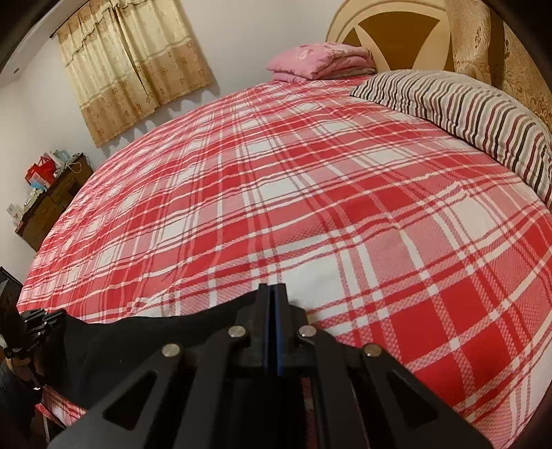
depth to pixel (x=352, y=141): 30.2 cm
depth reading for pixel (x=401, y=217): 15.2 cm
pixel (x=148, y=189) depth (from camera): 40.6 cm
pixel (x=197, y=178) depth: 36.3 cm
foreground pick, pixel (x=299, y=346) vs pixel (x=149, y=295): Pixel (x=299, y=346)
